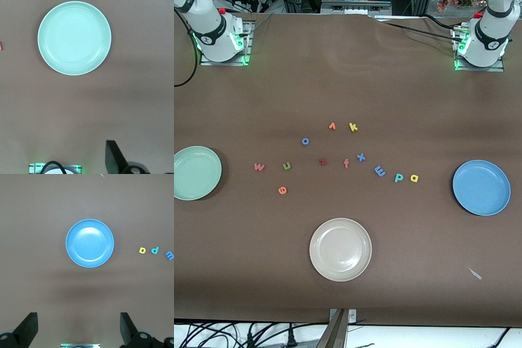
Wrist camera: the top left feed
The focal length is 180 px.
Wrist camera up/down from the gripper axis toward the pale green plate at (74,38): Up
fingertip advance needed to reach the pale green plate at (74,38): 36.0 centimetres
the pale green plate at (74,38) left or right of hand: Right
